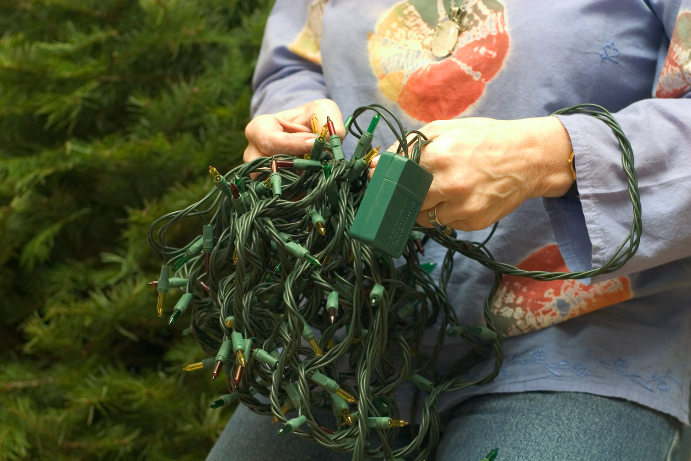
The maximum extent of the green plastic control box is roughly 68mm.
The green plastic control box is approximately 40mm in width.
